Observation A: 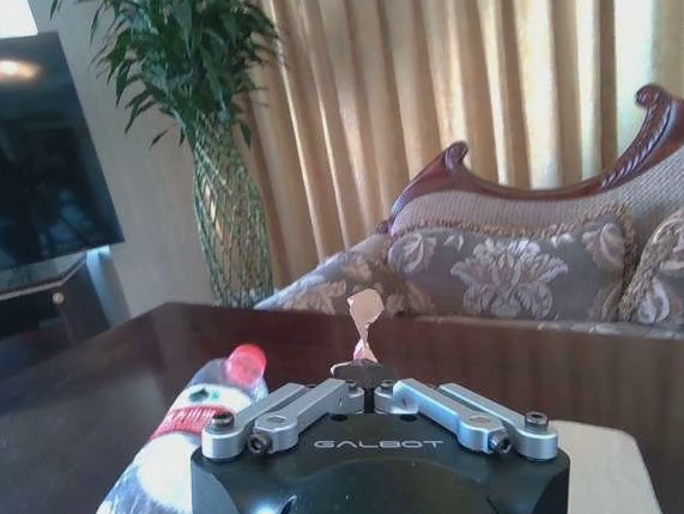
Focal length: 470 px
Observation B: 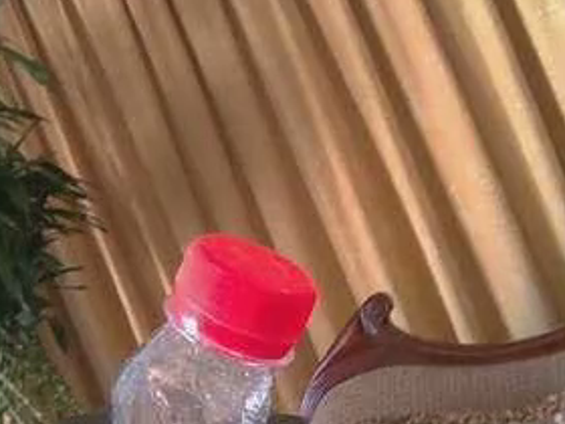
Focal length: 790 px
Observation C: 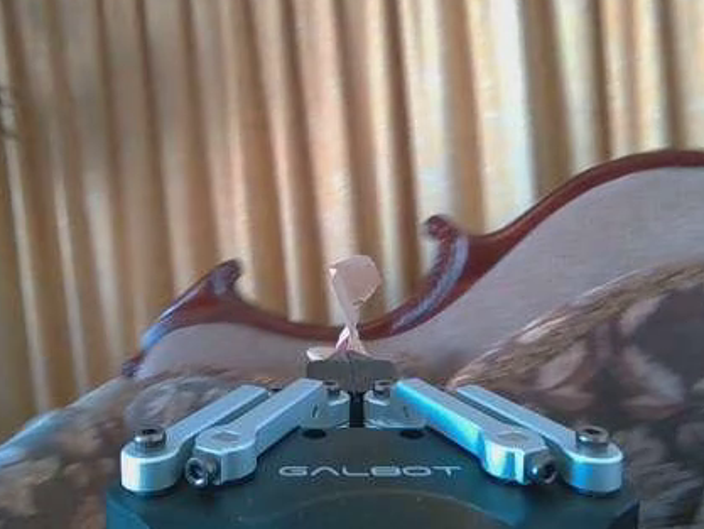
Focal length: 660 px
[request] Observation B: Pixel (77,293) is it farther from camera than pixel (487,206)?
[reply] Yes.
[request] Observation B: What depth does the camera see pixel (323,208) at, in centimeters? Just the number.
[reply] 246.4
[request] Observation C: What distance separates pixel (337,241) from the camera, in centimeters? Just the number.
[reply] 221.2
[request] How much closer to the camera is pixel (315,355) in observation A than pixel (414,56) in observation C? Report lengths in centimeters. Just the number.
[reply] 159.0
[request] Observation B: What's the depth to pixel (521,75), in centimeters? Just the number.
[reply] 219.1
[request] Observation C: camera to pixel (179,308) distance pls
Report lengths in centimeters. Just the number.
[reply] 176.7
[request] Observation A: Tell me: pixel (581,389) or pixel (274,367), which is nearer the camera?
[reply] pixel (581,389)
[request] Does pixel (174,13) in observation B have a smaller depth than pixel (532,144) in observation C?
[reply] No.
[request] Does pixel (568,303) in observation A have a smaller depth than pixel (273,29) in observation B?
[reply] Yes.
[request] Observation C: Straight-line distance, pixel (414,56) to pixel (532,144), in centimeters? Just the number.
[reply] 46.1
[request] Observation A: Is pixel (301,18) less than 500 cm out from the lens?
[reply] Yes.
